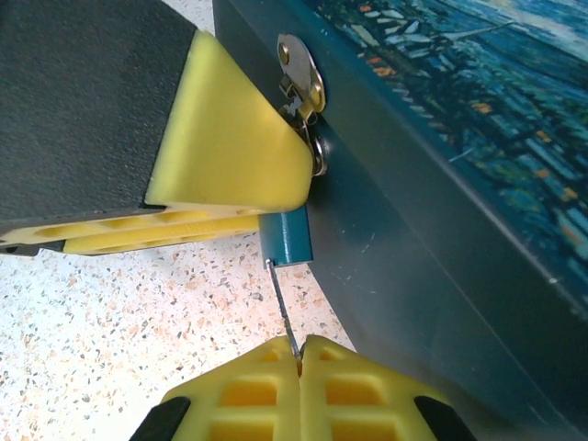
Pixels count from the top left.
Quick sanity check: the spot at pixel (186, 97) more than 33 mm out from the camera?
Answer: yes
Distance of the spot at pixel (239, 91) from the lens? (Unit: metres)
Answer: Close to 0.075 m.
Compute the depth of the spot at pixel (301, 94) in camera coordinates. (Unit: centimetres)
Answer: It's 8.8 cm away.
